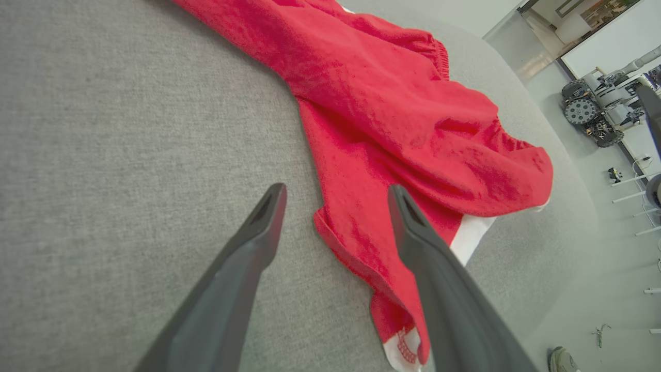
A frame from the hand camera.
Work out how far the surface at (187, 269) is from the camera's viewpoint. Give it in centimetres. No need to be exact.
11cm
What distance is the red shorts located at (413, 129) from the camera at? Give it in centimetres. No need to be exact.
17cm
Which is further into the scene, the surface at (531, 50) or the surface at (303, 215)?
The surface at (531, 50)
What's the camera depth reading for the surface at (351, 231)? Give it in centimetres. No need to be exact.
15cm
